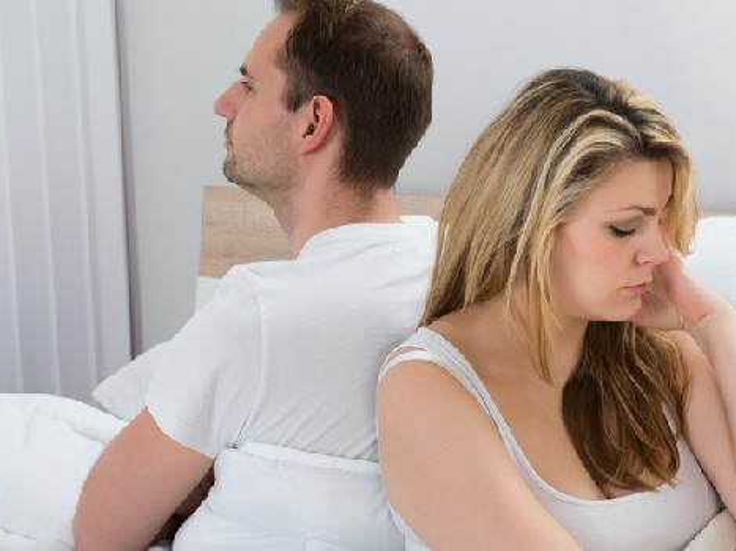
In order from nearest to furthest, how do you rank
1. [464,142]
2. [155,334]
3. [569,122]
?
1. [569,122]
2. [464,142]
3. [155,334]

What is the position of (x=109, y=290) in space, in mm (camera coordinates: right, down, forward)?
(-534, 31, 2991)

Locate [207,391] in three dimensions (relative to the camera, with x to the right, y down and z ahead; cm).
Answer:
(-16, 11, 141)

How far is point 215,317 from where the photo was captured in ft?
4.64

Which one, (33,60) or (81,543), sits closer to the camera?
(81,543)

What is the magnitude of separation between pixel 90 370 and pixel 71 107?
55cm

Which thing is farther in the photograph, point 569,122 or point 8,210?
point 8,210

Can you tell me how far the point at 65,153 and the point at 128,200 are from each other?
0.19 metres

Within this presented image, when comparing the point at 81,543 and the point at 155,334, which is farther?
the point at 155,334

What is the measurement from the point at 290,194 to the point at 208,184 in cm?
125

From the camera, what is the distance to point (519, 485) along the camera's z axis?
124 centimetres

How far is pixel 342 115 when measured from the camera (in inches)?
61.7

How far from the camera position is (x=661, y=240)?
52.3 inches

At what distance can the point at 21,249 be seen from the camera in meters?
2.79

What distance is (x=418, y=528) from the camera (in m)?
1.27

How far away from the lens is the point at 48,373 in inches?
114

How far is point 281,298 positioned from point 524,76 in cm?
110

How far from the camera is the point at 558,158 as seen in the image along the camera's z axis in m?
1.27

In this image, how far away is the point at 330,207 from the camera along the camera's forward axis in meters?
1.57

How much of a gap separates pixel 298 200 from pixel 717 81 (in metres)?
0.91

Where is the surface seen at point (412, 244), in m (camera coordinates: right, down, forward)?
(0.05, -0.03, 1.52)

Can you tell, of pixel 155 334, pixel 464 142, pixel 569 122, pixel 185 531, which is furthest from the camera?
pixel 155 334

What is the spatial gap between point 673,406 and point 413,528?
1.02ft
